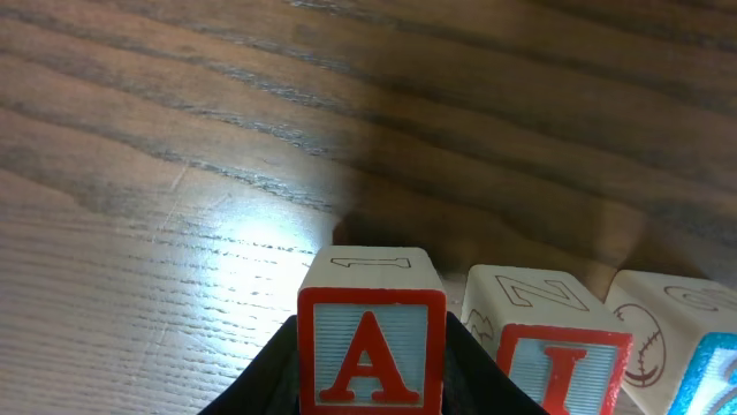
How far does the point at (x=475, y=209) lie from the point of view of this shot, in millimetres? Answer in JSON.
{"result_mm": 107}

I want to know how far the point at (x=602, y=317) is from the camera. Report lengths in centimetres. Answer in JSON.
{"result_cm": 8.7}

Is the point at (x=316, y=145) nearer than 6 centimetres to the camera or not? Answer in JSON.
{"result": false}

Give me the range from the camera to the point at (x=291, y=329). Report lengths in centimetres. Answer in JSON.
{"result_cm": 8.4}

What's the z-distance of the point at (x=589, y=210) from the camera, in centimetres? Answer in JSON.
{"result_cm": 10.7}

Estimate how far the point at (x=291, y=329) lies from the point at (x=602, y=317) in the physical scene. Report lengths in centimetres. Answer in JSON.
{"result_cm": 7.2}

